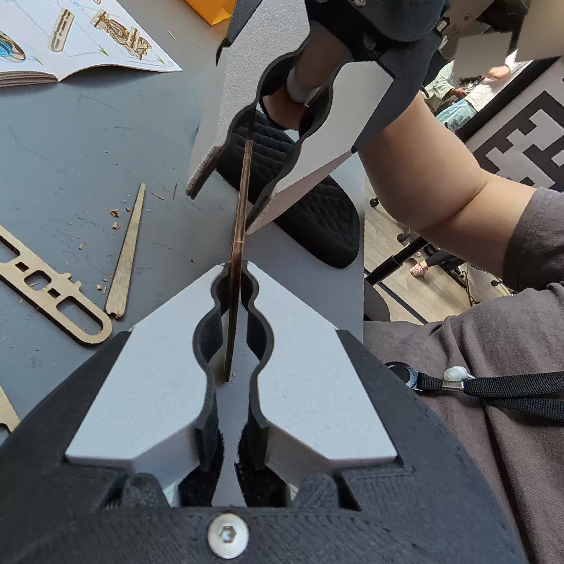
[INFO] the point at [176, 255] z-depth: 0.196 m
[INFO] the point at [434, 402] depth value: 0.297 m
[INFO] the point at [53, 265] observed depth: 0.142 m
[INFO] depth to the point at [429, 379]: 0.301 m
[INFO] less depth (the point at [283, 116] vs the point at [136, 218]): The point at [136, 218]
